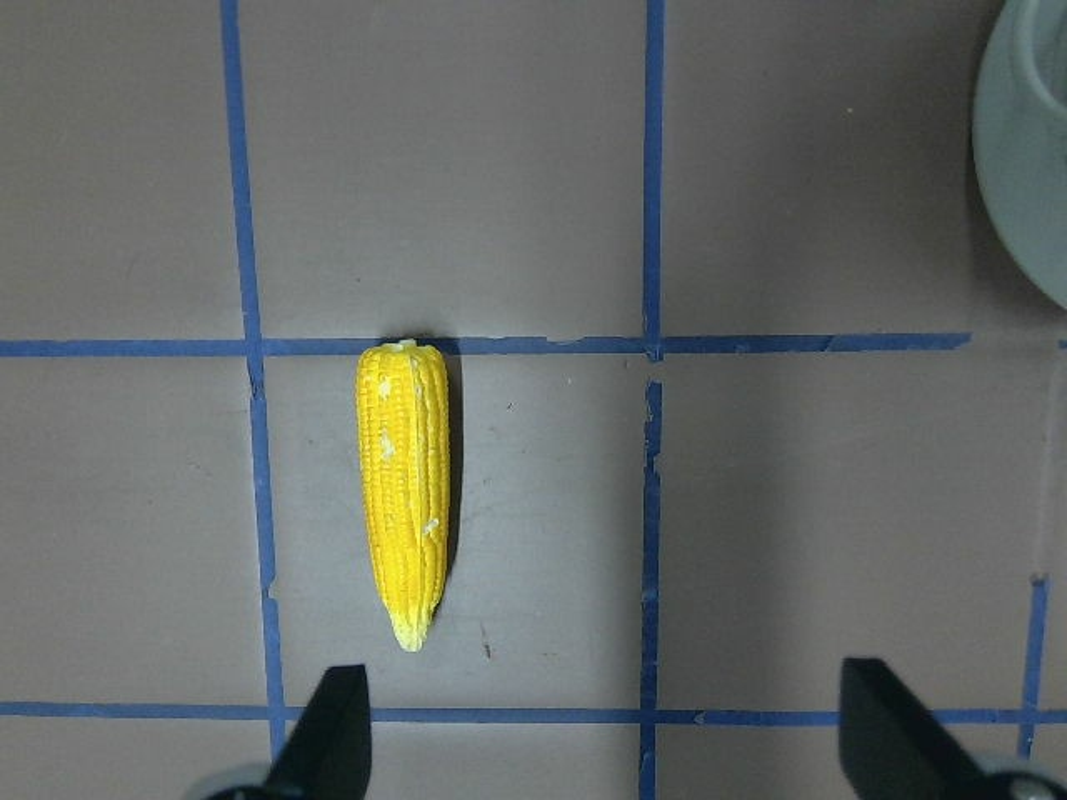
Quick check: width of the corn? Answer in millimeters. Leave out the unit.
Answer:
47
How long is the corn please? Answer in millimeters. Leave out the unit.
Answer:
189
